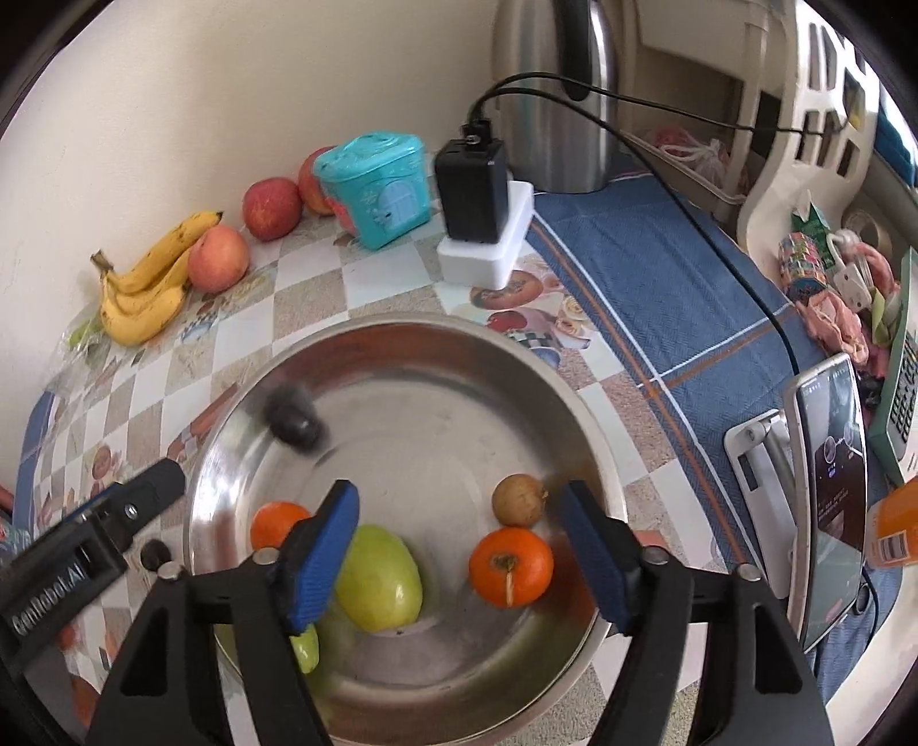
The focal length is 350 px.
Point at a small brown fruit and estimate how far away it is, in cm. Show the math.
Location: (517, 501)
Edge pixels: (492, 497), (544, 502)
Apparent size = sqrt((544 - 492)^2 + (502 - 497)^2) = 52 px
Physical size ≈ 2.4 cm
Distance from the camera = focal length * physical size / apparent size = 350 * 2.4 / 52 = 16.2 cm
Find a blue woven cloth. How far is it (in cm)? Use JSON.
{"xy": [703, 353], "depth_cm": 19.4}
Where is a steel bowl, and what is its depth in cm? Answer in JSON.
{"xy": [431, 407], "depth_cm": 20.1}
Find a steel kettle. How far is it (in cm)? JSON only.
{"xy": [556, 148], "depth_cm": 26.7}
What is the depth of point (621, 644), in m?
0.126
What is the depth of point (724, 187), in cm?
27.6
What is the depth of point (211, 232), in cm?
26.2
